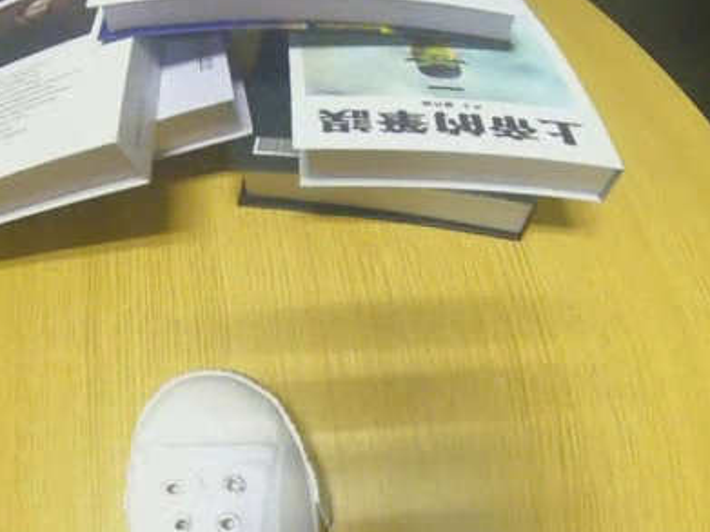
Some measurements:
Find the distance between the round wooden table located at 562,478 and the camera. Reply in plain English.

I'd estimate 26.8 centimetres.

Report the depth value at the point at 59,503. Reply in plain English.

It's 25.7 centimetres away.

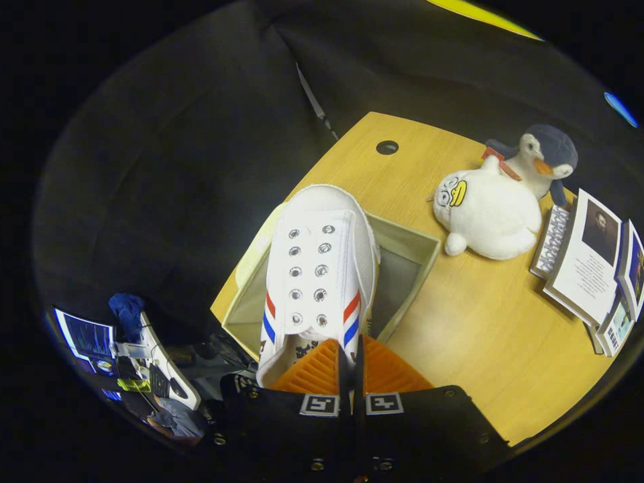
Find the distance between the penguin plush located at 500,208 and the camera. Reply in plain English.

I'd estimate 23.7 centimetres.

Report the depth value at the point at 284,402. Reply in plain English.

It's 6.1 centimetres away.

